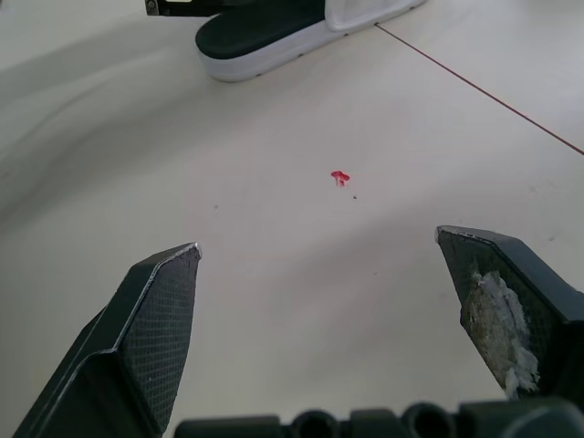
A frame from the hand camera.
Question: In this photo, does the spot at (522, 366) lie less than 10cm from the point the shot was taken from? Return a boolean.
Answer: true

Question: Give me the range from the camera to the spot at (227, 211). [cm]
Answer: I'd say 24cm.

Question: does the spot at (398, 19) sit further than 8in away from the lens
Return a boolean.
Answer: true

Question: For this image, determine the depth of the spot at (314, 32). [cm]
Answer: Its depth is about 31cm.

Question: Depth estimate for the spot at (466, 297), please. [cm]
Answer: 9cm.

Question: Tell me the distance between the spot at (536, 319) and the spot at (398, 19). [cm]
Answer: Close to 33cm.

